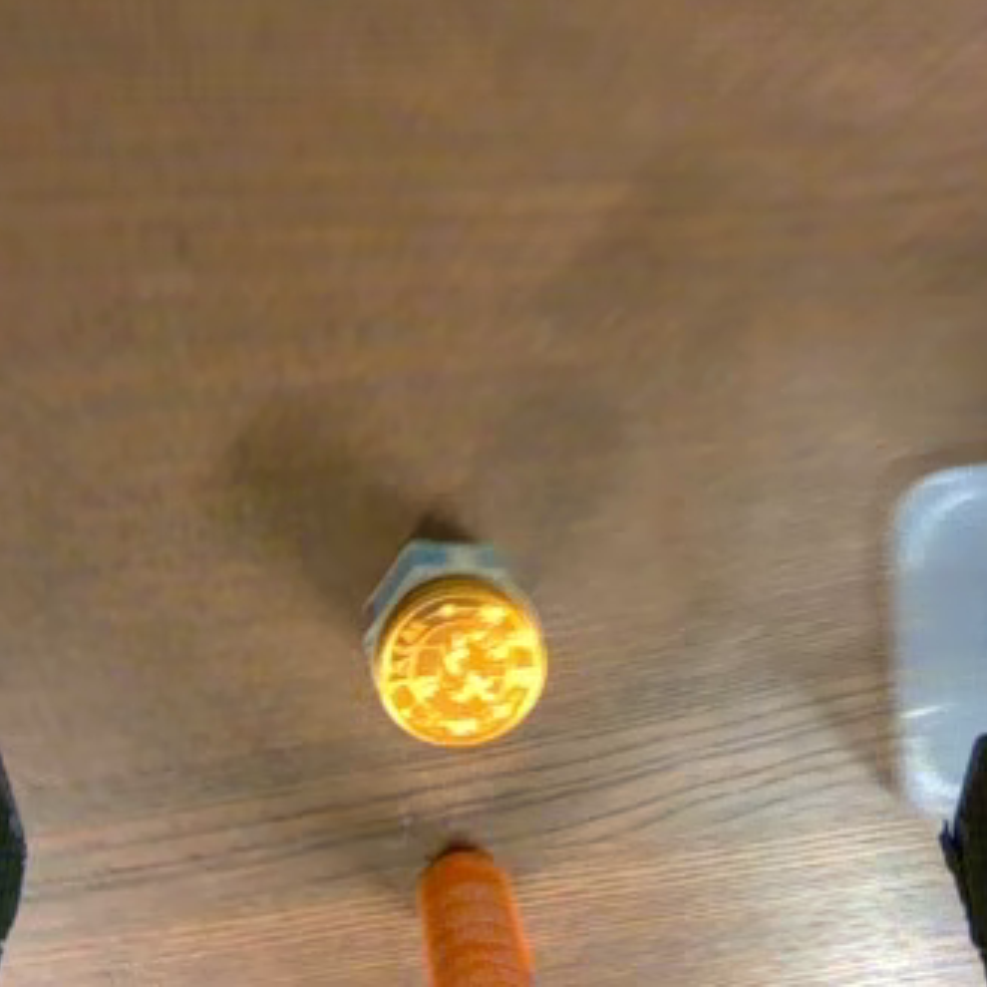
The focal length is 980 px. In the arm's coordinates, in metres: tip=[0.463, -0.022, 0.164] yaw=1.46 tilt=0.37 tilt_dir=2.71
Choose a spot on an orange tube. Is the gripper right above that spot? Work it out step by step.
Orange tube: at (489, 928)
Spot straight below the gripper: (414, 504)
Gap right in the image ≈ 0.018 m
Gap up in the image ≈ -0.105 m
Image right, in the arm's axes = (cos(yaw), sin(yaw)) = (cos(1.46), sin(1.46)) = (0.111, 0.994)
Image up, in the arm's axes = (-sin(yaw), cos(yaw)) = (-0.994, 0.111)
Move = gap right · image right + gap up · image up = 0.018 · (0.111, 0.994) + (-0.105) · (-0.994, 0.111) = (0.106, 0.006) m
New position = tip + move = (0.463, -0.022) + (0.106, 0.006) = (0.569, -0.016) m
Distance to move = √(0.106² + 0.006²) = 0.106 m
Lined up (within 0.02 m)? 0.106 ≥ 0.02, so no
